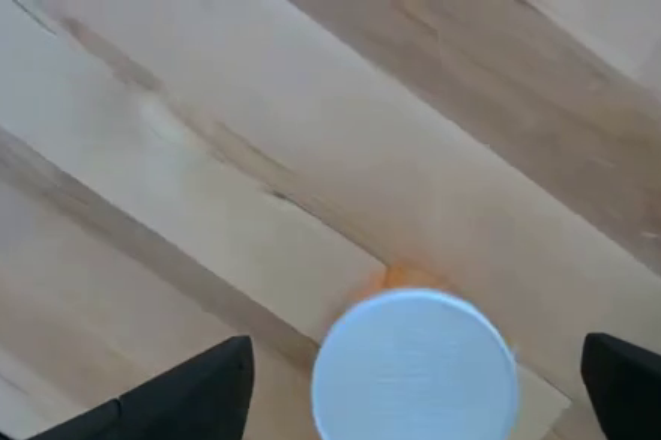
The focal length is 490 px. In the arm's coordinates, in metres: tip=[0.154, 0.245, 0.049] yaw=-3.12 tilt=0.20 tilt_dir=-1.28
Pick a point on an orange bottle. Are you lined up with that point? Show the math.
Orange bottle: pixel (413, 389)
Where the gripper would land: (426, 352)
Offset right in the picture ≈ -0.002 m
Offset up in the picture ≈ -0.009 m
Picture right, in the arm's axes = (cos(yaw), sin(yaw)) = (cos(-3.12), sin(-3.12)) = (-1.000, -0.022)
Picture up, in the arm's axes = (-sin(yaw), cos(yaw)) = (0.022, -1.000)
Move = offset right × picture right + offset up × picture up = -0.002 × (-1.000, -0.022) + (-0.009) × (0.022, -1.000) = (0.002, 0.009) m
New position = tip + move = (0.154, 0.245) + (0.002, 0.009) = (0.156, 0.254) m
Distance to move = √(0.002² + 0.009²) = 0.009 m
Lined up (within 0.02 m)? 0.009 < 0.02, so yes
